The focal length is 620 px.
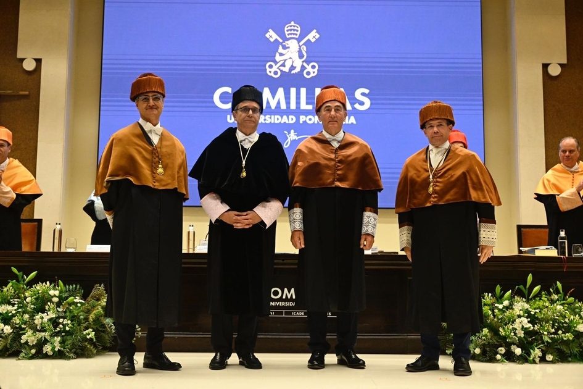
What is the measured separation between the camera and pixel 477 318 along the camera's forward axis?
3.63 m

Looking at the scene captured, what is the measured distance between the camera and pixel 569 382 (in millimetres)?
3338

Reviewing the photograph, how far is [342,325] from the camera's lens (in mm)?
3805

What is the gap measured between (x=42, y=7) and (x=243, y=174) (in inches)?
206

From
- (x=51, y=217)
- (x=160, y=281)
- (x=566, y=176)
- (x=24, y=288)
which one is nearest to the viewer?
(x=160, y=281)

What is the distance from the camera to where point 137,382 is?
319cm

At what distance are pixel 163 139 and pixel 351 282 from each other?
4.70 ft

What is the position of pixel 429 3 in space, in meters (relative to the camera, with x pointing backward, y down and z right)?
(-7.62, -2.35, 1.70)

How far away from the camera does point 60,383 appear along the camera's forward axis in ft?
10.5

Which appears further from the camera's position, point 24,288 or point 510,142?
point 510,142

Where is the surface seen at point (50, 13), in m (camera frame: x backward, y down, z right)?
(-7.60, -2.21, -2.95)

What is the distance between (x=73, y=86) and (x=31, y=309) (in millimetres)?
4276

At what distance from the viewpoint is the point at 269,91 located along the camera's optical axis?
7.54 m

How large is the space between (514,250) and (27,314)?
5.75m

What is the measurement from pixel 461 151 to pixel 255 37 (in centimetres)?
440

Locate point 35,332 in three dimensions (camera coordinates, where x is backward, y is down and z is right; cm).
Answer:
(-412, 92, -171)

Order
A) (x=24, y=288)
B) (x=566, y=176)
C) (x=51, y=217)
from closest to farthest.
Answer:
(x=24, y=288), (x=566, y=176), (x=51, y=217)

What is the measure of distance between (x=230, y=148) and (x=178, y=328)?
157cm

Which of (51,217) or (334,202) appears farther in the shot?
(51,217)

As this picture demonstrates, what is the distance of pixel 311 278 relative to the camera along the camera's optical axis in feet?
12.3

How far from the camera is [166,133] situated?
12.5ft

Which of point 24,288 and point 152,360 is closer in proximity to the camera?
point 152,360

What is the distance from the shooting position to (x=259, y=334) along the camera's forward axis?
462 cm
